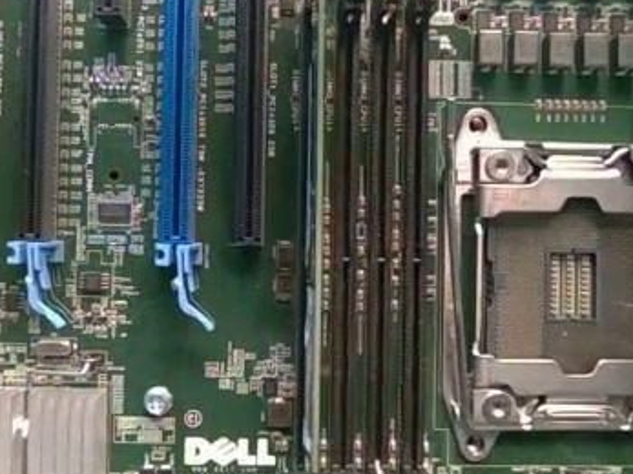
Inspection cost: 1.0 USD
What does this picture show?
It shows a close-up from above of a green Dell computer motherboard with expansion slots on the left, memory slots in the middle and a metal-framed CPU socket on the right.

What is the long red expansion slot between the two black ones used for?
That slot is blue, not red; it holds an expansion card.

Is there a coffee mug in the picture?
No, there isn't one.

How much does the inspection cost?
The inspection costs 1.0 USD.

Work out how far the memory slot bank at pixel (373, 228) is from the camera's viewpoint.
roughly 21.2 centimetres

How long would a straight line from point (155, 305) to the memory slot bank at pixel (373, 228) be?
roughly 6.8 centimetres

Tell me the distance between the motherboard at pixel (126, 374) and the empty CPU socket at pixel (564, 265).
roughly 13.3 centimetres

